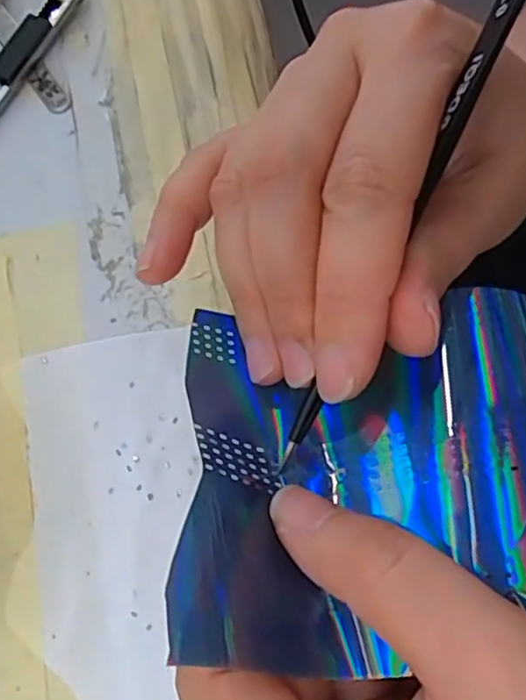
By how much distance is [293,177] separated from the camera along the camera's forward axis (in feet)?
0.46

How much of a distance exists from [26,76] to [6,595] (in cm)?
19.9

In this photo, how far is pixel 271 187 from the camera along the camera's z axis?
13.9 cm

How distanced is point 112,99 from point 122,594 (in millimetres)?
189

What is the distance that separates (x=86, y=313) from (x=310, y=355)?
0.10 metres

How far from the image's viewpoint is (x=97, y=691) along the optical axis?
6.86 inches

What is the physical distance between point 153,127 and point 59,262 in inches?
2.56

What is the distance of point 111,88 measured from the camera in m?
0.26

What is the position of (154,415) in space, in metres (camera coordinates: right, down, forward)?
(-0.036, 0.022, 0.207)

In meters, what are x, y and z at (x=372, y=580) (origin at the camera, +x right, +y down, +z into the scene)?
(0.021, 0.045, 0.122)

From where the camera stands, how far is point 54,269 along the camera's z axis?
230mm

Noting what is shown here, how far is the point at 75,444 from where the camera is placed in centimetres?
20.3

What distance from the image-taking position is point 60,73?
0.27 metres

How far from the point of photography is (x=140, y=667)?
0.18 m

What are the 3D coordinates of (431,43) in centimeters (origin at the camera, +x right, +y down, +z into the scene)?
(3.6, -6.5, 14.3)

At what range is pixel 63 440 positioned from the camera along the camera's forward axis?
0.20 meters
